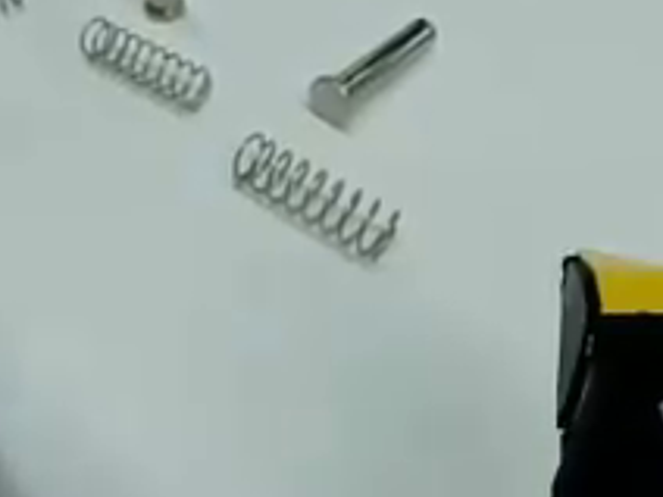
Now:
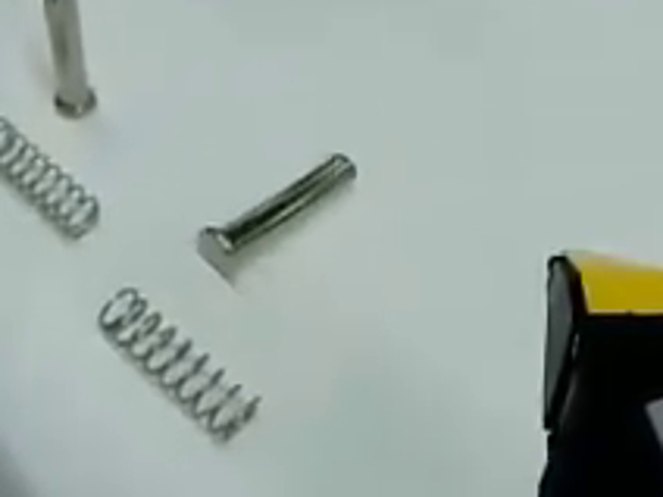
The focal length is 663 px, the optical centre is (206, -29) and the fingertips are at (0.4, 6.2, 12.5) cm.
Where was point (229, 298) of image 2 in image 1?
[345, 142]
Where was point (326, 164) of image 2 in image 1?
[412, 25]
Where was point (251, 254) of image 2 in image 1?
[362, 99]
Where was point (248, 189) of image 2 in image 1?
[345, 51]
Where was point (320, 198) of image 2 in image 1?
[411, 53]
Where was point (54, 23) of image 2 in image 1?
out of view
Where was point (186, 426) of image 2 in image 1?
[333, 251]
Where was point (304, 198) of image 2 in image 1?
[403, 49]
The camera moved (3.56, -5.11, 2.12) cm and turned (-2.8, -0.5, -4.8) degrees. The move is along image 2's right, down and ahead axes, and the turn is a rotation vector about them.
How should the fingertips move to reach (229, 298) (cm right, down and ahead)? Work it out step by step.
Same point in image 1: (345, 142)
Lens distortion: too large to triangulate
Depth by eye ≈ 18.5 cm
Right of the camera ≈ 0.7 cm
Down from the camera ≈ 10.0 cm
Offset = (right, down, depth) - fingertips = (0.7, 10.0, 18.5) - (0.4, 6.2, 12.5) = (0.3, 3.8, 6.0) cm
Would the fingertips close on that exact spot? no
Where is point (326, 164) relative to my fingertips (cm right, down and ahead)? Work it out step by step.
Same point in image 1: (412, 25)
Lens distortion: small
Corrected for the turn = (412, 25) rotated by (2.8, 0.5, 4.8) degrees = (414, 10)
Disparity in y = 10 - 164 = -154 px
Pixels from centre = 10 - (-29) = 39 px
Depth = (focal length * move down - pixels from centre * move ahead) / disparity = (663 * (-5.11) - 39 * 2.12) / (-154) = (-3387.93 - 82.68) / (-154) = -3470.61 / (-154) = 22.5 cm
Right of the camera ≈ 4.2 cm
Down from the camera ≈ 6.8 cm
Offset = (right, down, depth) - fingertips = (4.2, 6.8, 22.5) - (0.4, 6.2, 12.5) = (3.8, 0.6, 10.0) cm
Would the fingertips close on that exact spot? no
